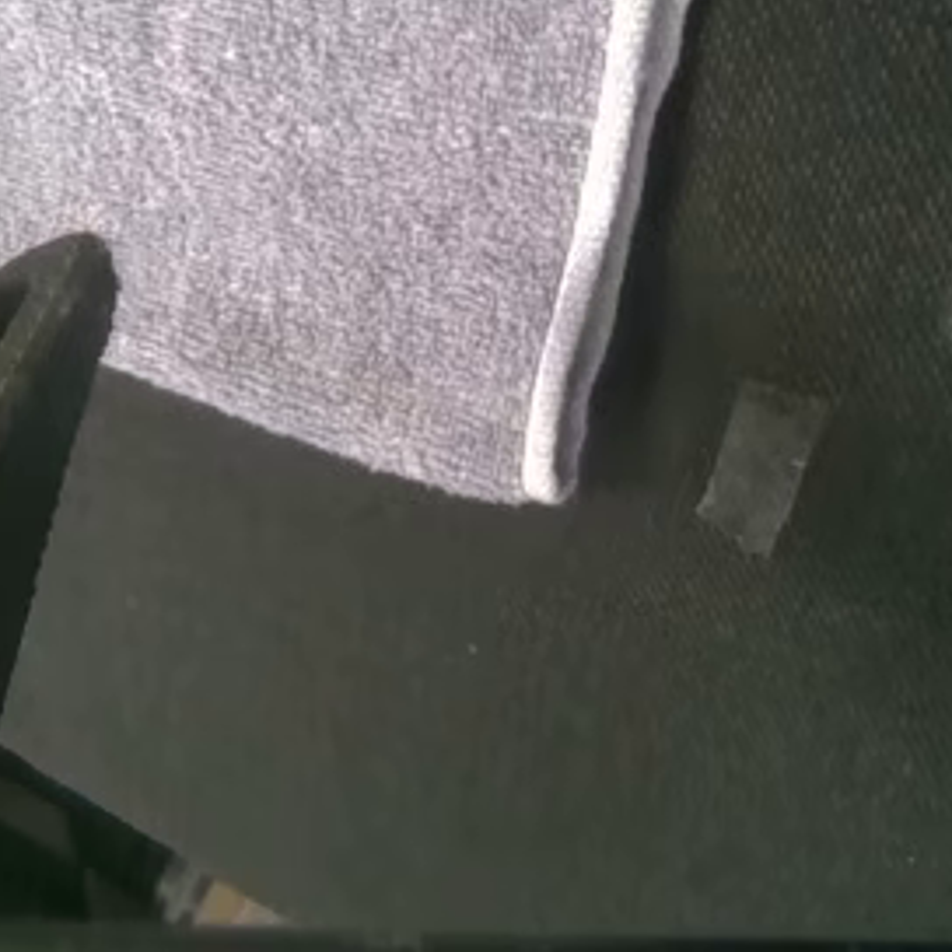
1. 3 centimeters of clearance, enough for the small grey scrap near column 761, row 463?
Yes
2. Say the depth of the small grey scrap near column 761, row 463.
About 19 centimeters
